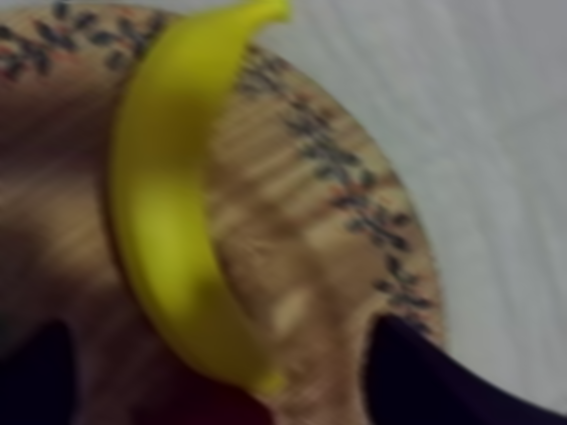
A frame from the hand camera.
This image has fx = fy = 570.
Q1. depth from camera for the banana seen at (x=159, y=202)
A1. Around 7.2 in.

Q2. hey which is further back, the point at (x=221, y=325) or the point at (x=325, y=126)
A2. The point at (x=325, y=126).

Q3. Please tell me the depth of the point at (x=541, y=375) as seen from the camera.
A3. Around 11.8 in.

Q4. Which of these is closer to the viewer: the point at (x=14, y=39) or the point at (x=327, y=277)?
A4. The point at (x=14, y=39).

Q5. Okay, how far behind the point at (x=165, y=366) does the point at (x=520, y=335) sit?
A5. Around 2.6 in.

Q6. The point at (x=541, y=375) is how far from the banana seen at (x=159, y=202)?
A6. Around 9.8 in.

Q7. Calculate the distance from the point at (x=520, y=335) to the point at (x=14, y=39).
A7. Around 11.5 in.

